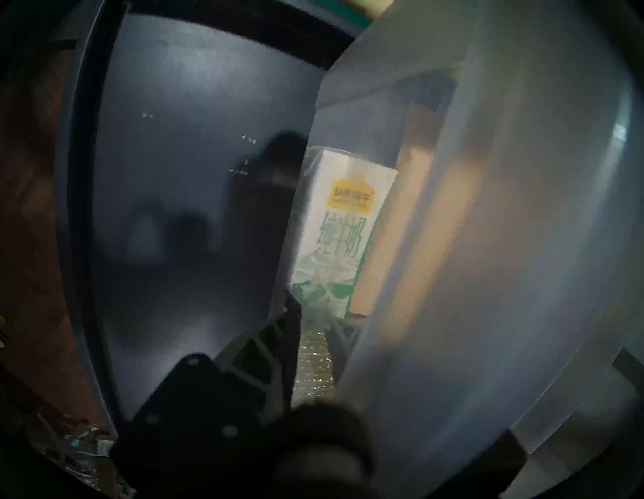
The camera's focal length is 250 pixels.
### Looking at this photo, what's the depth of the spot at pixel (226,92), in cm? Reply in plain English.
Relative to the camera, the spot at pixel (226,92) sits at a depth of 22 cm.

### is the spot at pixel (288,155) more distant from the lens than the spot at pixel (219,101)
yes

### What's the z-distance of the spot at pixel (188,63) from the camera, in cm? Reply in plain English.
The camera is separated from the spot at pixel (188,63) by 19 cm.

